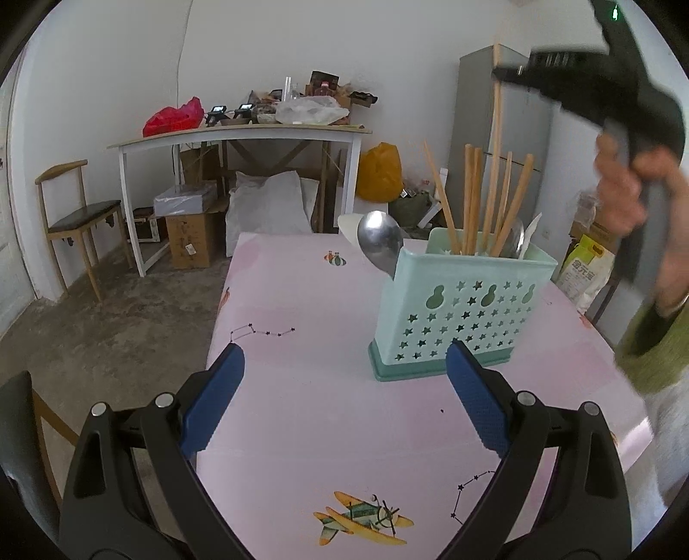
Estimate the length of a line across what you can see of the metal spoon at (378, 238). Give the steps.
Physical size ≈ 4.1 cm
Opposite edges: (372, 263), (386, 213)
Size in the image = sqrt((386 - 372)^2 + (263 - 213)^2) = 52 px
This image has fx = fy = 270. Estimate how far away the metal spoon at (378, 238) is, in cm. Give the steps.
Depth = focal length * physical size / size in the image = 270 * 4.1 / 52 = 21.3 cm
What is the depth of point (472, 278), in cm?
20.1
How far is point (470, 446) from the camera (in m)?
0.182
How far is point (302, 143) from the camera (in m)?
1.642
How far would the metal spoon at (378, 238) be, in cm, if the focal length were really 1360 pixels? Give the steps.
Depth = focal length * physical size / size in the image = 1360 * 4.1 / 52 = 107.2 cm
